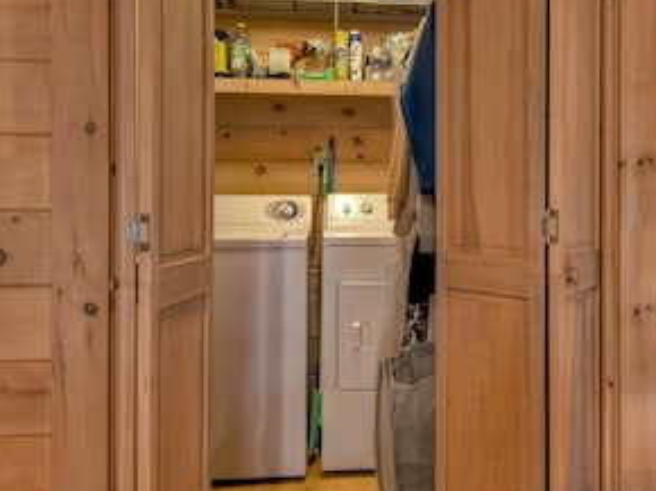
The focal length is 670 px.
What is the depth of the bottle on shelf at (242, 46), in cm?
273.4
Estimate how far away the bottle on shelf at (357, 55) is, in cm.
278.9
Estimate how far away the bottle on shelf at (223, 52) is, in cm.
274.2
